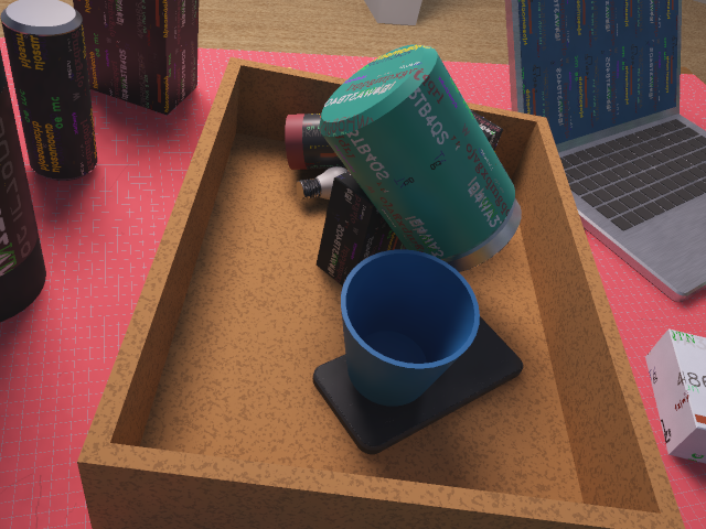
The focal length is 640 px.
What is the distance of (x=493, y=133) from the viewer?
53.7cm

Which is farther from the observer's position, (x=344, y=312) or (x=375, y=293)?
(x=375, y=293)

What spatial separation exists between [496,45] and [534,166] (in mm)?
2018

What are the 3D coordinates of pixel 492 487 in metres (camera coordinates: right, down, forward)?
(0.088, 0.140, 0.403)

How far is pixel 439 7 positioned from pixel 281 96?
2.224m

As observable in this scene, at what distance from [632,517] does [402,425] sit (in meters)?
0.143

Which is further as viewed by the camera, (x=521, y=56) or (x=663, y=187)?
(x=663, y=187)

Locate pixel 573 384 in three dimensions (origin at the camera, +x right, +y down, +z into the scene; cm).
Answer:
(15.3, 8.3, 44.7)

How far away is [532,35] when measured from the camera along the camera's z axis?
635 millimetres

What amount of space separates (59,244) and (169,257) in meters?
0.142

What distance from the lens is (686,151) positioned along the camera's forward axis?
748 millimetres

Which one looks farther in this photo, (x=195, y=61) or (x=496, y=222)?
(x=195, y=61)

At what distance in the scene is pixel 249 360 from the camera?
43.7 cm

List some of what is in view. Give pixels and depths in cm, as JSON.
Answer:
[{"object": "jar", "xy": [423, 158], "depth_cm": 38.6}, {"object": "cup", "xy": [405, 323], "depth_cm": 44.3}, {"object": "laptop", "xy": [618, 127], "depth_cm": 74.8}, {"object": "can", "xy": [52, 86], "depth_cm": 46.9}]

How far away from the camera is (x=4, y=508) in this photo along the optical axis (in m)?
0.343

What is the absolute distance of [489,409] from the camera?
44.6 cm

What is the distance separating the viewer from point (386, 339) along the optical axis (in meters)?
0.447

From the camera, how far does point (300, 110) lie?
0.603 meters
